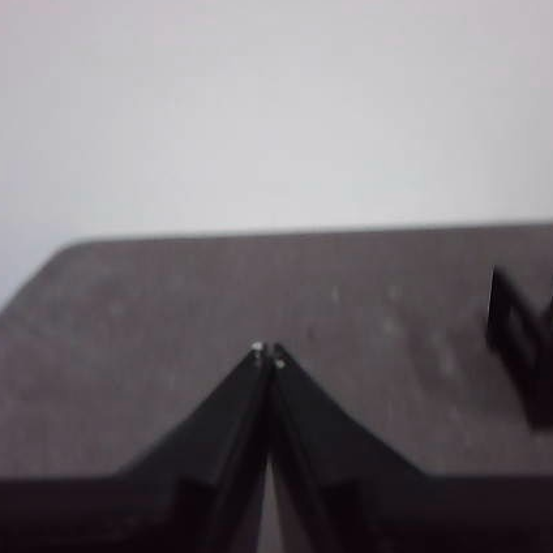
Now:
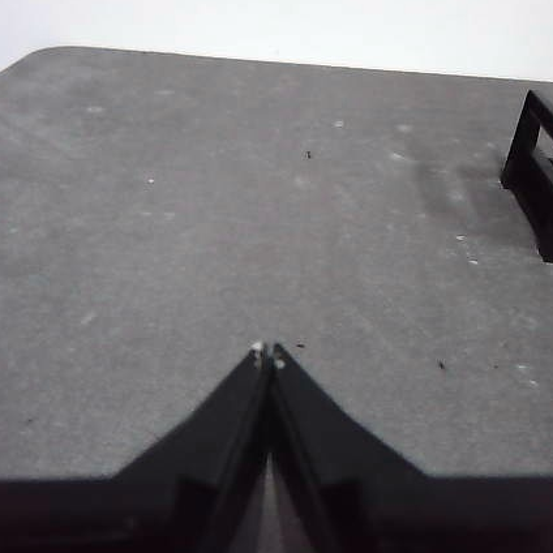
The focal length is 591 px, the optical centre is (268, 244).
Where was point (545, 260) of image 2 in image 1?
[533, 426]
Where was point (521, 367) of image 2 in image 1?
out of view
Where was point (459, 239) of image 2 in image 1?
[453, 414]
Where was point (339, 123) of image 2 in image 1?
[335, 295]
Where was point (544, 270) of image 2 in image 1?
[532, 441]
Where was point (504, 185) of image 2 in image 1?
[489, 348]
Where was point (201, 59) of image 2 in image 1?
[207, 239]
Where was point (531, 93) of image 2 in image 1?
[496, 269]
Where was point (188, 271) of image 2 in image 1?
hidden
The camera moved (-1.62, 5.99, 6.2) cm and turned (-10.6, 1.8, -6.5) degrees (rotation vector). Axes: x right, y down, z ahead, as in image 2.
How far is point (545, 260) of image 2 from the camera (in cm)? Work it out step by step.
Match in image 1: (533, 426)
Lens distortion: small
With the camera's turn undone = (533, 426) rotated by (10.6, -1.8, 6.5) degrees = (486, 336)
Shift in y = 336 − 260 = 76 px
Pixels from centre = 336 − 244 = 92 px
Depth = (focal length × move down − pixels from centre × move ahead) ÷ shift = (591 × 5.99 − 92 × 6.2) ÷ 76 = (3540.09 − 570.4) ÷ 76 = 2969.69 ÷ 76 = 39.1 cm
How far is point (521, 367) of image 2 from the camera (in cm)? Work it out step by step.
Match in image 1: out of view, so can't triangulate
Depth ≈ 29.8 cm
